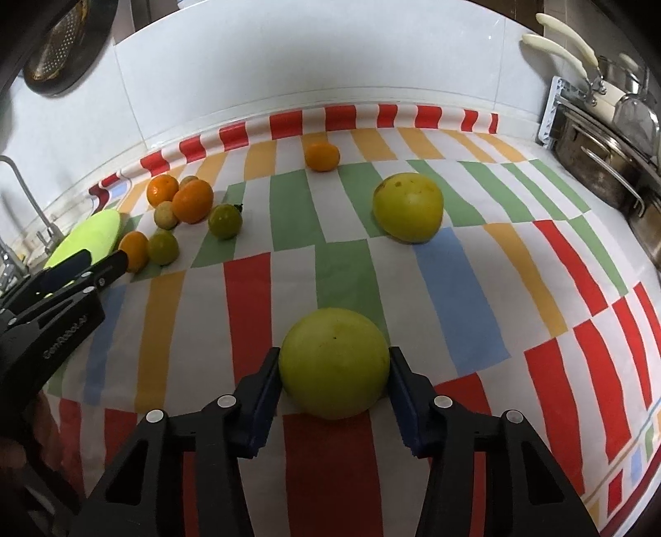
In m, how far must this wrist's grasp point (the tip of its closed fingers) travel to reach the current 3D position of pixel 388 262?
0.07

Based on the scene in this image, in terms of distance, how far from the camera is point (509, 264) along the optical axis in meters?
0.16

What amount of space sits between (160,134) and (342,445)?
0.44 m

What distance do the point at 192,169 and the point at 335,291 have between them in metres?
0.29

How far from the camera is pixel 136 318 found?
0.496 feet

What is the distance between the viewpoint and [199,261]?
180 mm

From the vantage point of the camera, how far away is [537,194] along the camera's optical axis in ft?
0.72

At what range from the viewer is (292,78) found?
0.26 meters

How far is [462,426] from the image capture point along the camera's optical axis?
0.06 metres

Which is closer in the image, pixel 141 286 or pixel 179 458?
pixel 179 458

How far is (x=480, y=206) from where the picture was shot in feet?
0.67

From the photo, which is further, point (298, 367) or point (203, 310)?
point (203, 310)

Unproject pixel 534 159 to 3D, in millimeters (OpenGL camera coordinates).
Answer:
(296, 183, -255)

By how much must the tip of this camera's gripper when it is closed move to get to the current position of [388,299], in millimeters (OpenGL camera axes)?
(32, 27, -22)

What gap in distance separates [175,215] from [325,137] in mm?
216

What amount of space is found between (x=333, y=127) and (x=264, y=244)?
0.770 ft

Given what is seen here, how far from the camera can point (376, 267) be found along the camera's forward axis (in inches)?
6.54

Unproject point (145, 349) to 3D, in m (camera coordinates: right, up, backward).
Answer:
(-0.130, -0.045, -0.136)

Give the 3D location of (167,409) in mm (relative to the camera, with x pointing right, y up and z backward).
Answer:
(-98, -74, -113)

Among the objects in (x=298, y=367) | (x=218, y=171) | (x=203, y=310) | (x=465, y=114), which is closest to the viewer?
(x=298, y=367)

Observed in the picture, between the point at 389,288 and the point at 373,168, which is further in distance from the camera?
the point at 373,168

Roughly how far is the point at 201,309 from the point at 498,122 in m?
0.51

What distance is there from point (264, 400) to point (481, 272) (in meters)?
0.16

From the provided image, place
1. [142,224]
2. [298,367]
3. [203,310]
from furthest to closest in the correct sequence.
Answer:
1. [142,224]
2. [203,310]
3. [298,367]

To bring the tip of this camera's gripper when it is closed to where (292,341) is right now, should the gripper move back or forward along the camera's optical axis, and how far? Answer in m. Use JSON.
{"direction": "back", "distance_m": 0.028}

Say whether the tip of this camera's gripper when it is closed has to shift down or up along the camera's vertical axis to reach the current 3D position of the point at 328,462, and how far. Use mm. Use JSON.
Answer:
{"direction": "down", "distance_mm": 48}

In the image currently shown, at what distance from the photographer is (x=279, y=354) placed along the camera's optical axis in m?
0.11
